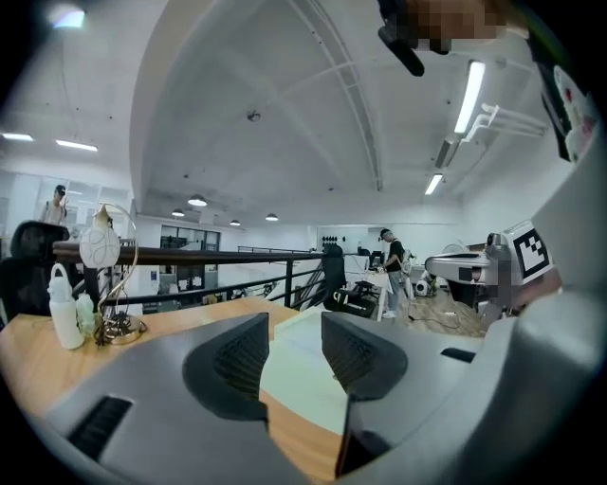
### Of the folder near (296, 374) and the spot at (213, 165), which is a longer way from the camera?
the spot at (213, 165)

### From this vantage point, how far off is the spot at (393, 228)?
approx. 4.71 m

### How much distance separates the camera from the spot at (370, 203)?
approx. 4.99 m

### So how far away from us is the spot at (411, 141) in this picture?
approx. 2.26 m

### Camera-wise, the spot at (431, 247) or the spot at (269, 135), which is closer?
the spot at (269, 135)

